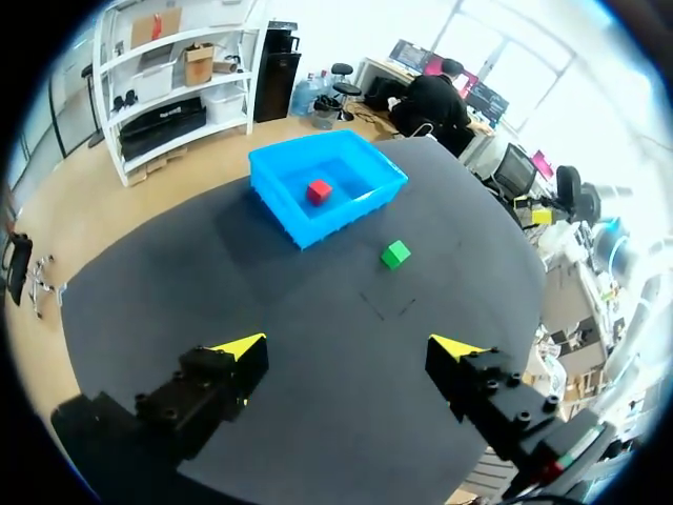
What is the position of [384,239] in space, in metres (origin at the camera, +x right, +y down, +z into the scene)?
(0.065, -0.031, 0.375)

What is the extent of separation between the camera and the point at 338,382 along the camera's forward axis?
0.24 m

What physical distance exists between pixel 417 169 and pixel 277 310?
1.630 ft

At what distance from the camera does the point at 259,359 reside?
97mm

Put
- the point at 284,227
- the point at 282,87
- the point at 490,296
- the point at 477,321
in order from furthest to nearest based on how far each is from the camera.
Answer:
1. the point at 282,87
2. the point at 490,296
3. the point at 477,321
4. the point at 284,227

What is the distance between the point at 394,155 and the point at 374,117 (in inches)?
87.88

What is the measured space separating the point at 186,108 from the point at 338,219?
66.84 inches

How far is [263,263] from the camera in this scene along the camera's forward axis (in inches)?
11.39

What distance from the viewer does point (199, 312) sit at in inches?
8.97

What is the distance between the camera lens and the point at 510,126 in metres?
1.67

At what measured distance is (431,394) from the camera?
0.26m

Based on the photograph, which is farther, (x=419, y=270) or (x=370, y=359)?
(x=419, y=270)

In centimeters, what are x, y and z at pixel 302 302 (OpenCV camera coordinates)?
(-5.7, 5.8, 27.9)

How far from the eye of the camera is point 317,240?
1.067 ft

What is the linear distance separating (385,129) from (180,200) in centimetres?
211.8

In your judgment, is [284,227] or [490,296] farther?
[490,296]

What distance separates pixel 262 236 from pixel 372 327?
0.672 feet

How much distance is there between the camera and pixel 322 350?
25.6 cm

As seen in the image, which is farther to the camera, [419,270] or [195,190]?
[195,190]

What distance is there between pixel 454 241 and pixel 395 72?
2.38 meters

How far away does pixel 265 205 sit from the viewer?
337 mm

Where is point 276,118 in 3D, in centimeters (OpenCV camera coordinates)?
(-64.9, -127.9, 167.3)

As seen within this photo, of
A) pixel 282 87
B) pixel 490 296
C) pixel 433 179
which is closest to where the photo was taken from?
pixel 490 296
